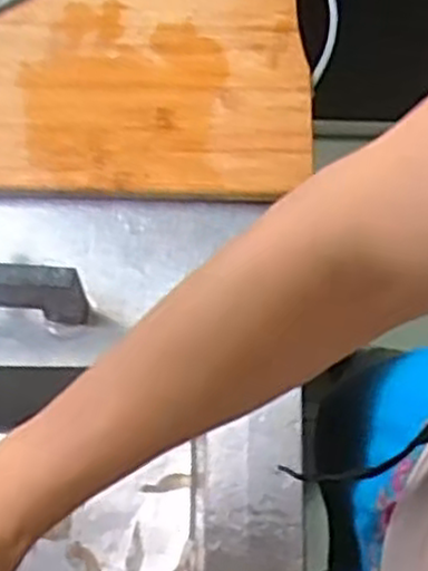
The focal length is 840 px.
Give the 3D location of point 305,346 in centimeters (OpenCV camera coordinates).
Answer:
(3.9, 2.6, 35.5)

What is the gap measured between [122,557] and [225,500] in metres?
0.224

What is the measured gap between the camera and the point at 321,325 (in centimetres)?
34.5

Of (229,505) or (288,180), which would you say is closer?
(229,505)

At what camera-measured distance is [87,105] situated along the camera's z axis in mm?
677

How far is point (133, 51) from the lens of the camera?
2.282 feet

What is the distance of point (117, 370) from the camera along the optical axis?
369mm

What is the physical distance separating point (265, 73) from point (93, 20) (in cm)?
15.4

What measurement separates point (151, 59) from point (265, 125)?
0.366 feet

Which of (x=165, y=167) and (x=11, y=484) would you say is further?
(x=165, y=167)

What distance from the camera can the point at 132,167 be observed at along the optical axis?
2.145 feet

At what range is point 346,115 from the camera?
150.1 centimetres

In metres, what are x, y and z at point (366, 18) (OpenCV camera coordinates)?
(0.221, -0.388, 1.212)

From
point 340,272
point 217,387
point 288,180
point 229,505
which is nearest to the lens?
point 340,272

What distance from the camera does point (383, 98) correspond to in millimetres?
1433

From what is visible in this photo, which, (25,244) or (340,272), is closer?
(340,272)

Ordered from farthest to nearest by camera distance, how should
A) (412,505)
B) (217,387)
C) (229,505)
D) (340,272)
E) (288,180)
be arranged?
(288,180), (229,505), (412,505), (217,387), (340,272)

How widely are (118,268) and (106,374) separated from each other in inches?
11.43

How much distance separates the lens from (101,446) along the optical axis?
379 millimetres

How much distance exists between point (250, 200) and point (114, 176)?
0.107m

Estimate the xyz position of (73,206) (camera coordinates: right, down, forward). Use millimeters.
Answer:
(-111, -62, 664)

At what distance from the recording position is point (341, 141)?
1.626 metres

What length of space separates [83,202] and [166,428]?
32.6cm
